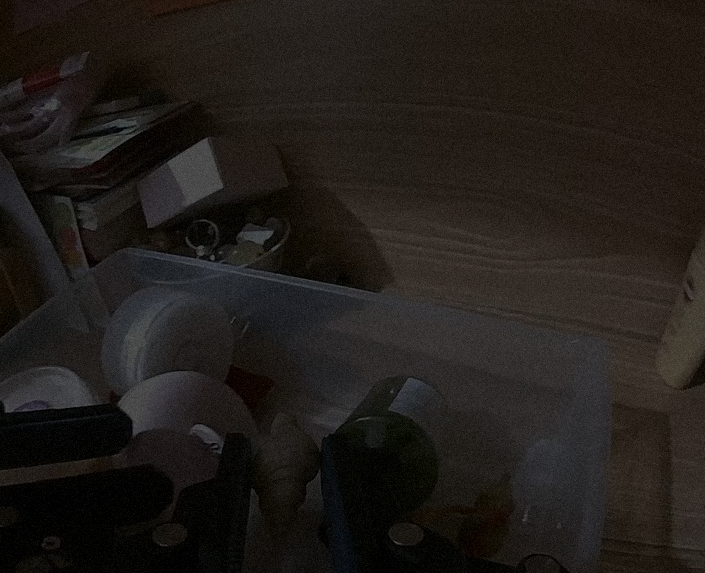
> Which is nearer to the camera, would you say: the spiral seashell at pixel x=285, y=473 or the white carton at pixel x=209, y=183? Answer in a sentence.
Comparing how far the spiral seashell at pixel x=285, y=473 and the white carton at pixel x=209, y=183 are from the camera, the nearer is the spiral seashell.
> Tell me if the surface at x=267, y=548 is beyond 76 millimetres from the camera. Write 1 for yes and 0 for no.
1
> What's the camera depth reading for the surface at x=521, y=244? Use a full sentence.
The distance from the camera to the surface at x=521, y=244 comes out to 275 millimetres.
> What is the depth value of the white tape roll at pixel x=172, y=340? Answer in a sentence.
The camera sees the white tape roll at pixel x=172, y=340 at a depth of 188 millimetres.
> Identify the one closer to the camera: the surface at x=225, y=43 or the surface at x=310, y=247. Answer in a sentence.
Comparing the surface at x=225, y=43 with the surface at x=310, y=247, the nearer to the camera is the surface at x=225, y=43.
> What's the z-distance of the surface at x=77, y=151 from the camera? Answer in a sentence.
The range from the camera to the surface at x=77, y=151 is 231 millimetres.
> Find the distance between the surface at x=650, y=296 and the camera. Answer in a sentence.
In this image, the depth of the surface at x=650, y=296 is roughly 252 millimetres.
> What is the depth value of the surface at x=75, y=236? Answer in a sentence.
Along the camera's viewing axis, the surface at x=75, y=236 is 255 millimetres out.
